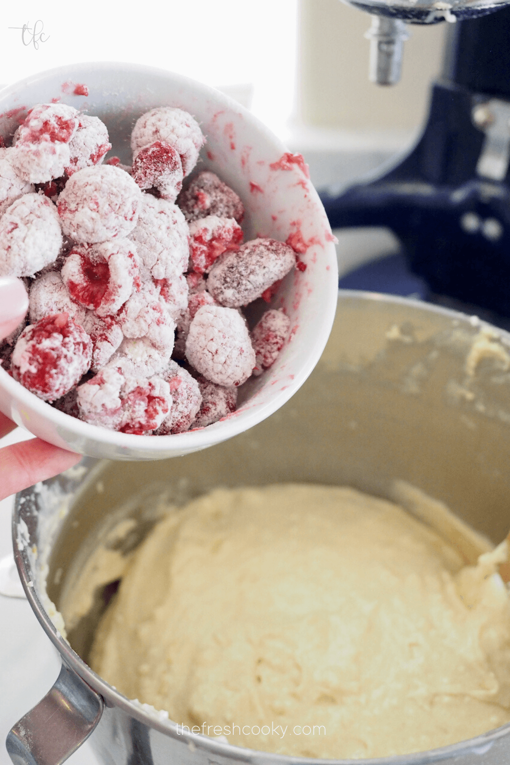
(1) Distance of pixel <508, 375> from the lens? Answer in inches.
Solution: Approx. 15.3 inches
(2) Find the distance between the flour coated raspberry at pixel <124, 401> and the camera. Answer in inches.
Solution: Approx. 10.5 inches
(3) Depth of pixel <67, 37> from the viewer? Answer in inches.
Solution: Approx. 14.7 inches
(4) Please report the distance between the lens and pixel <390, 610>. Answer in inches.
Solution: Approx. 15.2 inches
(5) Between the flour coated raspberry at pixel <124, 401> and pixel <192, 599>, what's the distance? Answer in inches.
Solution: Approx. 5.9 inches
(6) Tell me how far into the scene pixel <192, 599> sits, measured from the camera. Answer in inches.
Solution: Approx. 15.5 inches
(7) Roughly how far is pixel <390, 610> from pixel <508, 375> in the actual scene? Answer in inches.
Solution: Approx. 4.0 inches
